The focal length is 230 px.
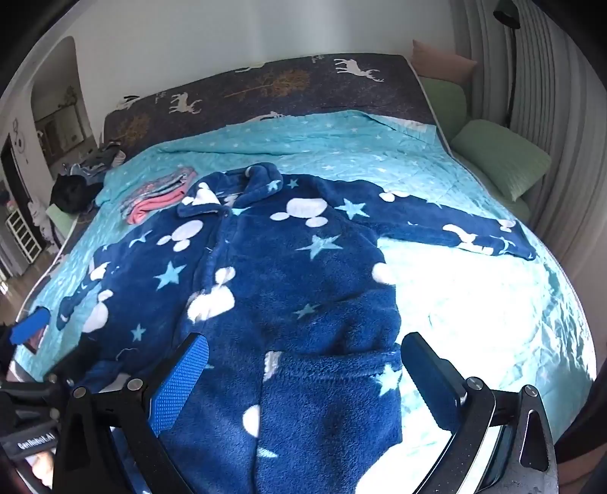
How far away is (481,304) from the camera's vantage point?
239 millimetres

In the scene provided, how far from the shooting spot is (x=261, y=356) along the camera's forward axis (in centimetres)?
17.5

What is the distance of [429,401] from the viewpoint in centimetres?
7.3

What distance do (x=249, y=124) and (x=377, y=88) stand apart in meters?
0.646

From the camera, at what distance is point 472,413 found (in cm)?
4.8

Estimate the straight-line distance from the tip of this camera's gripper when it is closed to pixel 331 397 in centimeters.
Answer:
5.8

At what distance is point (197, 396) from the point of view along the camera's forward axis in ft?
0.505

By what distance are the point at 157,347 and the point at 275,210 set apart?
0.861 ft

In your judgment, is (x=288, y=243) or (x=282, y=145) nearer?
(x=288, y=243)

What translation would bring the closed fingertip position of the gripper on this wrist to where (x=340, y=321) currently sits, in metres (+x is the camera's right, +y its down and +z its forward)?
(0.028, 0.008, 0.060)

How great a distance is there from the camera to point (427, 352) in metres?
0.084

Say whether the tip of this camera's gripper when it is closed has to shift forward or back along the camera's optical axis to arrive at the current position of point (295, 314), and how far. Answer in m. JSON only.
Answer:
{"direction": "forward", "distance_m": 0.086}

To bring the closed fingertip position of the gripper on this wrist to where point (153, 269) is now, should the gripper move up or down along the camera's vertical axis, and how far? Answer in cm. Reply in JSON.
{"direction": "up", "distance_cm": 3.3}

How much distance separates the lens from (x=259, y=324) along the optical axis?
0.206m

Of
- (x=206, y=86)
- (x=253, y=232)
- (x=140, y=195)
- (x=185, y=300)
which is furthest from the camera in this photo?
(x=206, y=86)

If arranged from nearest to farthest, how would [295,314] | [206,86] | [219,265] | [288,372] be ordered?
[288,372] → [295,314] → [219,265] → [206,86]

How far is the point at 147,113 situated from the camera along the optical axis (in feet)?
3.100

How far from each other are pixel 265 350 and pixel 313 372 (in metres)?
0.044

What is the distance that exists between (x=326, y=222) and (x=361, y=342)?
193mm

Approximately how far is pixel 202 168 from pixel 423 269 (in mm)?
858

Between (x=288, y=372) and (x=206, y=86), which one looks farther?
(x=206, y=86)

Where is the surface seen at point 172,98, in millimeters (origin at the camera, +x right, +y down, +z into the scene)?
(-788, -1000, 949)

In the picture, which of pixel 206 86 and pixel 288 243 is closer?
pixel 288 243

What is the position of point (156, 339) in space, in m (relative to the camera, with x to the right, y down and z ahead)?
(-0.159, 0.077, 0.205)

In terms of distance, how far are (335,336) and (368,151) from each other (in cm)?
63.9

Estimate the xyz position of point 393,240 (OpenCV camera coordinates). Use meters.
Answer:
(0.124, -0.038, 0.313)

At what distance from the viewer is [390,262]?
28.2cm
